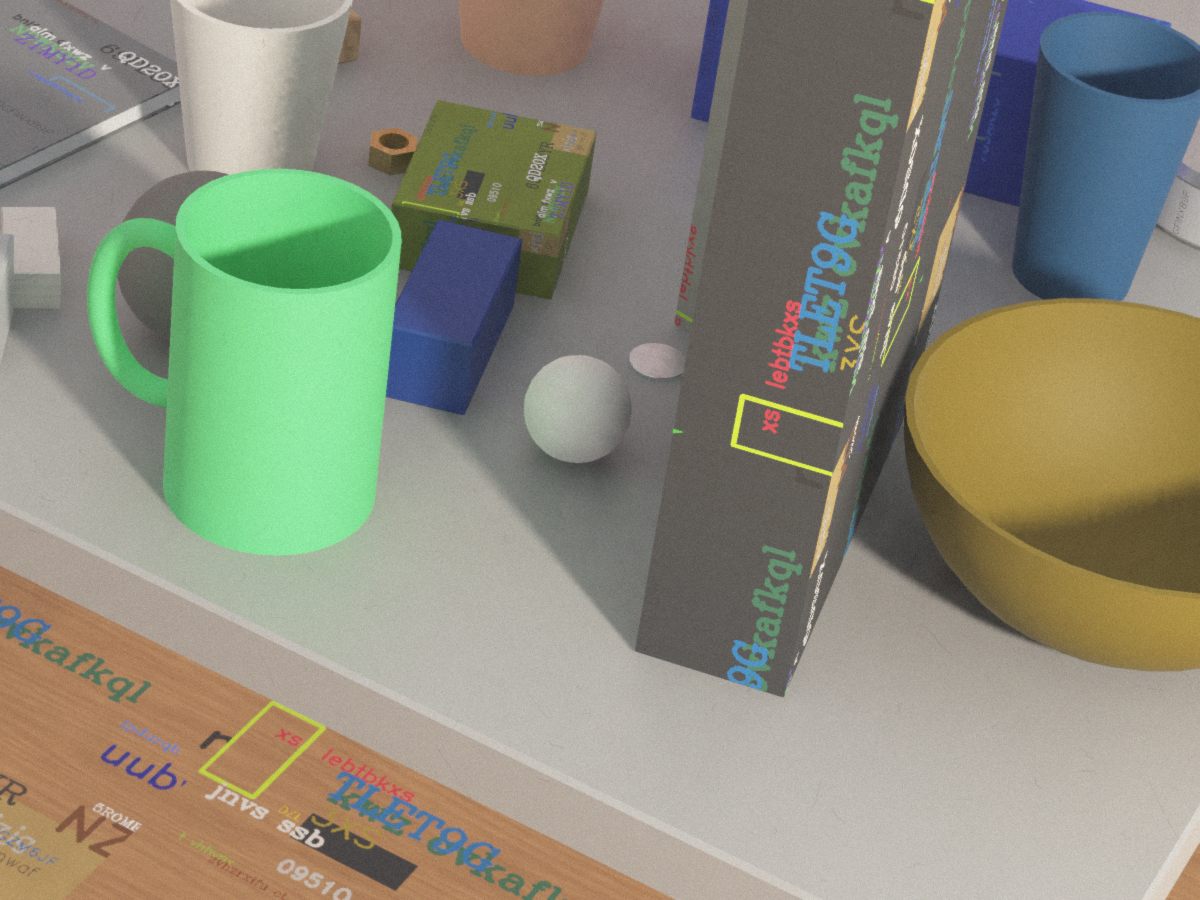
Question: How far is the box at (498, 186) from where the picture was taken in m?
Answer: 1.222 m

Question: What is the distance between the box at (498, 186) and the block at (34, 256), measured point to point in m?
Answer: 0.186 m

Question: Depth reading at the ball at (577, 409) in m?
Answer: 1.108 m

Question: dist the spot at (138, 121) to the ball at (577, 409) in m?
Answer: 0.283 m

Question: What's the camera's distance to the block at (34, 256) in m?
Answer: 1.168 m

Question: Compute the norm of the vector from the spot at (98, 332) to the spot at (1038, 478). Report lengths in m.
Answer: 0.351 m

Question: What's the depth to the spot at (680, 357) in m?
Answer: 1.194 m

